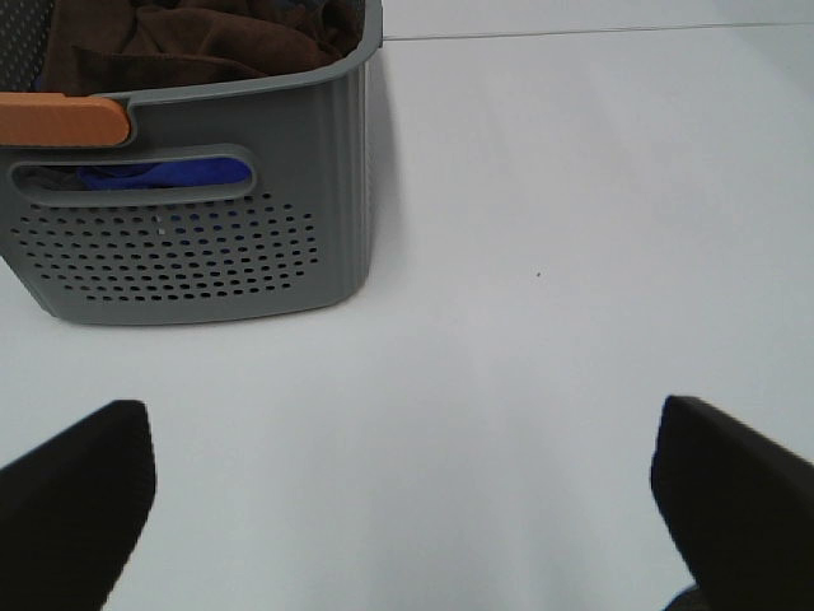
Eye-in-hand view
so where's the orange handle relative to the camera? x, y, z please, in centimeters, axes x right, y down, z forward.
[-16.9, -7.2, 29.0]
